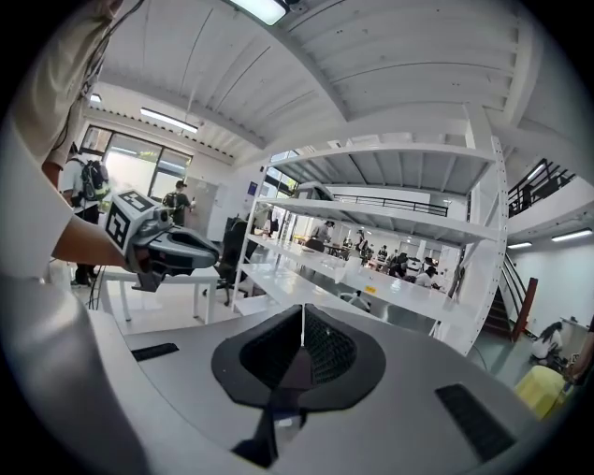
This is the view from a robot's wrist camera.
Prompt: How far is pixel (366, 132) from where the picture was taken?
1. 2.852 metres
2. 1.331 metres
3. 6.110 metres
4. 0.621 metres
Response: 2. 1.331 metres

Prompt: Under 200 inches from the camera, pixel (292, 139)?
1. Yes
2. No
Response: 1. Yes

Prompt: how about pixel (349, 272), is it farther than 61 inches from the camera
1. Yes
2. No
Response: 2. No

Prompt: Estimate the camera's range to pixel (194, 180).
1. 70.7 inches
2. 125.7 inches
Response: 2. 125.7 inches

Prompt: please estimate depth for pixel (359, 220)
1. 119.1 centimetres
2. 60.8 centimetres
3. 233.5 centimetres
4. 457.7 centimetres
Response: 1. 119.1 centimetres

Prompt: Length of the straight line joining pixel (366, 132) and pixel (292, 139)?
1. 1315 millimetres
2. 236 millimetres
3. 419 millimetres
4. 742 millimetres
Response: 1. 1315 millimetres

